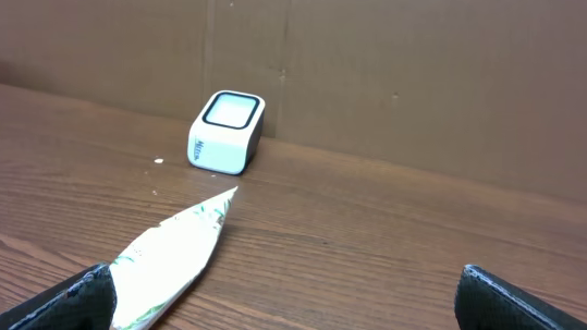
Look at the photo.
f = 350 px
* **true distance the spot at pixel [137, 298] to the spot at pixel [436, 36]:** 52.9 cm
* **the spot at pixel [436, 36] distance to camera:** 54.2 cm
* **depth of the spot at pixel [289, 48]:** 59.6 cm
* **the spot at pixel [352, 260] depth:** 38.8 cm
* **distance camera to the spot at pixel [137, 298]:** 25.9 cm
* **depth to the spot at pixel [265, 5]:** 57.7 cm
